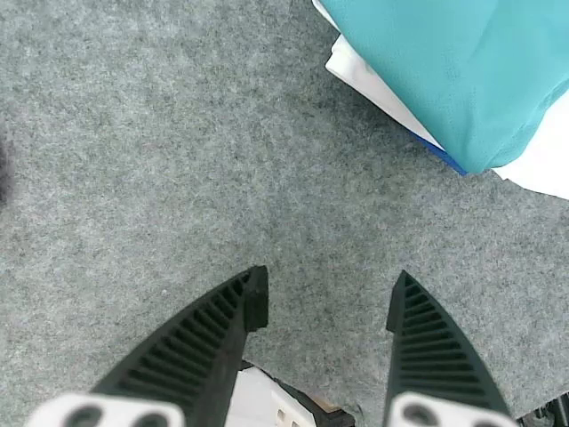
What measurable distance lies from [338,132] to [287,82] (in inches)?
1.60

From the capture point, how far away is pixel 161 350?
89 mm

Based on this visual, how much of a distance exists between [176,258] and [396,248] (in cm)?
12.8

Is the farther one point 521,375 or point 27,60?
point 521,375

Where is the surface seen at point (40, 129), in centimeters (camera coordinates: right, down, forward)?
(-13.8, -4.6, 21.9)

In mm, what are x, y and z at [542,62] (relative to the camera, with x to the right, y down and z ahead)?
(104, -63, 167)

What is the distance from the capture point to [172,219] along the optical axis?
8.99 inches

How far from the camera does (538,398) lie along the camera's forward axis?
9.79 inches

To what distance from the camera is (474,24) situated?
0.555ft

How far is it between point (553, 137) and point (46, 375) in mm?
299

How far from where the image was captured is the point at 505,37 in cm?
16.8

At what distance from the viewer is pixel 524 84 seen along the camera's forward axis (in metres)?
0.167

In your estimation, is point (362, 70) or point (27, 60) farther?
point (27, 60)

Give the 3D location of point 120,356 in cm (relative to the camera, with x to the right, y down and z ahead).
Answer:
(-10.0, 8.2, 23.2)

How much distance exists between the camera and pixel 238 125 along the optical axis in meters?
0.227

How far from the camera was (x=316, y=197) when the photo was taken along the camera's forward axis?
23.3 centimetres

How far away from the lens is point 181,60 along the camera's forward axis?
222 mm

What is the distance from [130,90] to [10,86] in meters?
0.064

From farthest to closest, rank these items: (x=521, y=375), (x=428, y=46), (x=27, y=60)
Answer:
(x=521, y=375)
(x=27, y=60)
(x=428, y=46)

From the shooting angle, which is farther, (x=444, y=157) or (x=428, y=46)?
(x=444, y=157)

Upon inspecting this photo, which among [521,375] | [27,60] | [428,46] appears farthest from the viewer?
[521,375]

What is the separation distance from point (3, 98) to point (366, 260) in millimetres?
221

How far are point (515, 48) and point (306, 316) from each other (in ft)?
0.557
